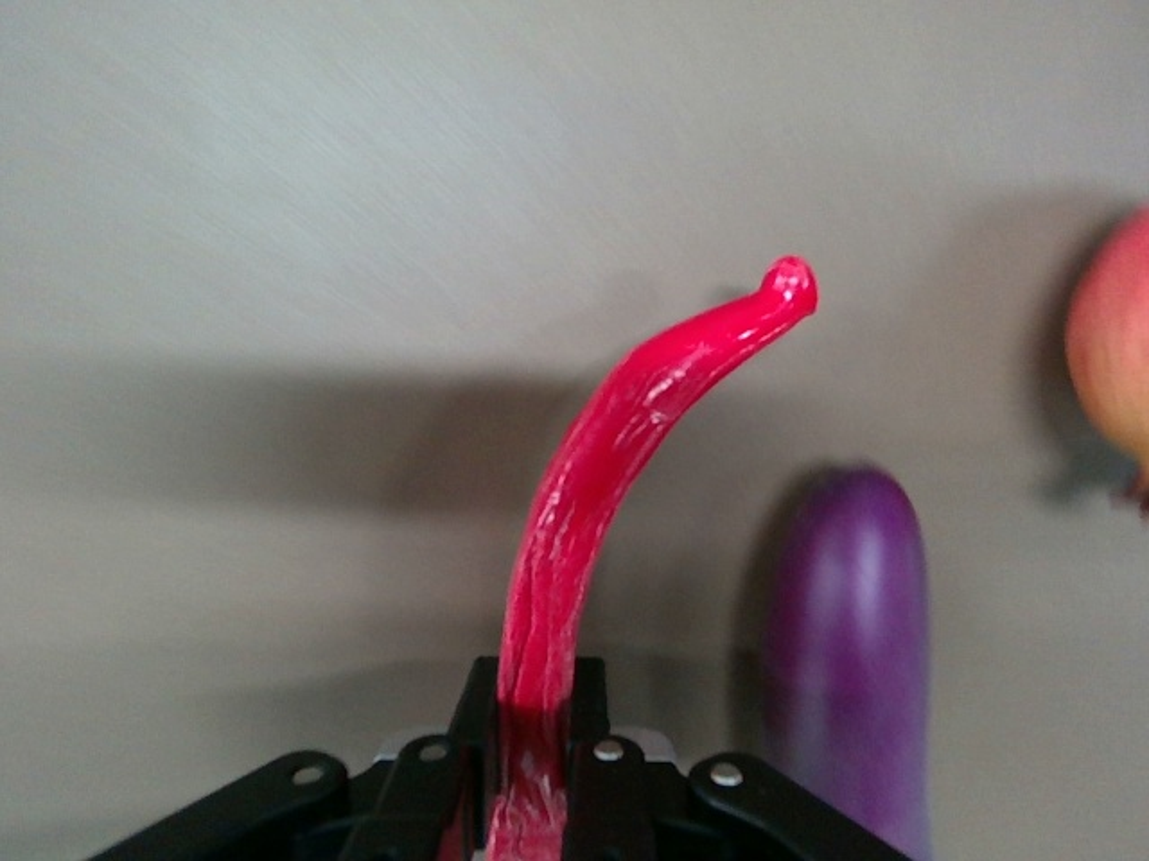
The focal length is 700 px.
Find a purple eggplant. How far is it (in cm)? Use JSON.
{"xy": [844, 666], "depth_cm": 15.0}
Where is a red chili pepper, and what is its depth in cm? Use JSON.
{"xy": [611, 467], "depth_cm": 13.6}
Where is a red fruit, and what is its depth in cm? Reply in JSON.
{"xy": [1113, 359], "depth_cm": 15.4}
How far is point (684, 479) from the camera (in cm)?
16.6
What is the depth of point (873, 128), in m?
0.158
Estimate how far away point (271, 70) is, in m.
0.132
